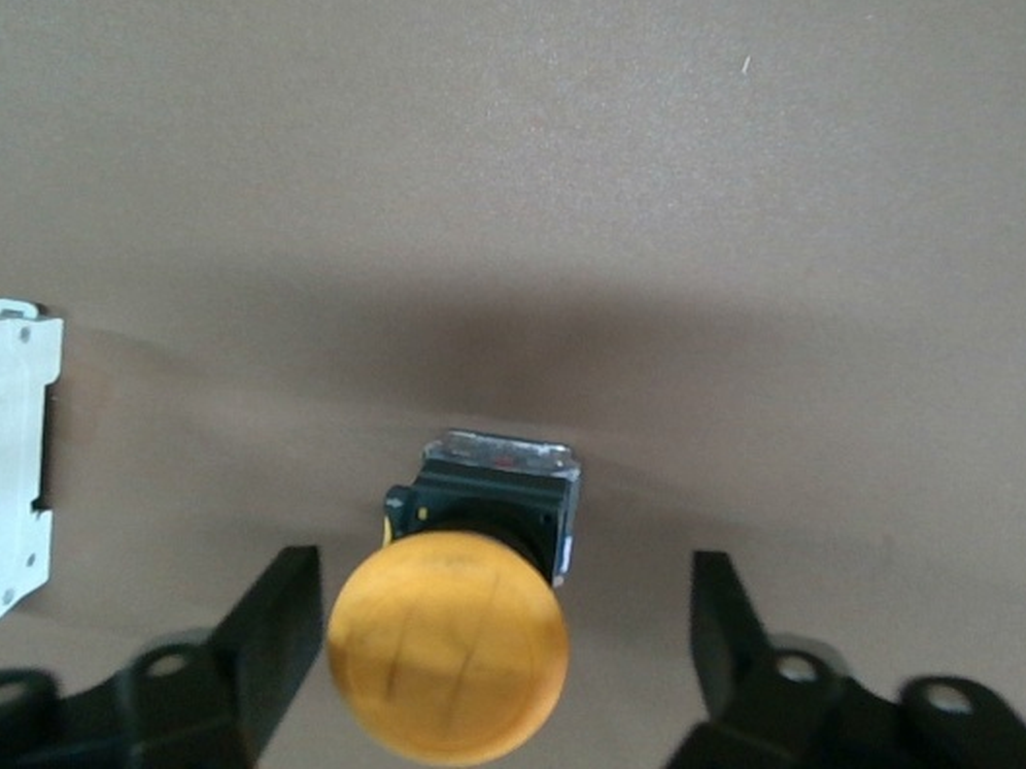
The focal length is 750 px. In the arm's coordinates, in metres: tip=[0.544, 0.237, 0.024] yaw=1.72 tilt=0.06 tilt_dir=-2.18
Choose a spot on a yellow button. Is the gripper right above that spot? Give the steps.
Yellow button: pixel (447, 649)
Going straight down, the gripper lands at: (513, 579)
Error right in the image ≈ -0.006 m
Error up in the image ≈ 0.009 m (measured in the arm's xy plane; from this camera angle, the point appears below the landing spot)
Image right, in the arm's axes = (cos(yaw), sin(yaw)) = (cos(1.72), sin(1.72)) = (-0.149, 0.989)
Image up, in the arm's axes = (-sin(yaw), cos(yaw)) = (-0.989, -0.149)
Move = error right × image right + error up × image up = -0.006 × (-0.149, 0.989) + 0.009 × (-0.989, -0.149) = (-0.008, -0.007) m
Goal = tip + move = (0.544, 0.237) + (-0.008, -0.007) = (0.536, 0.230) m
Length of the move = √((-0.008)² + (-0.007)²) = 0.011 m
Lined up (within 0.02 m)? 0.011 < 0.02, so yes
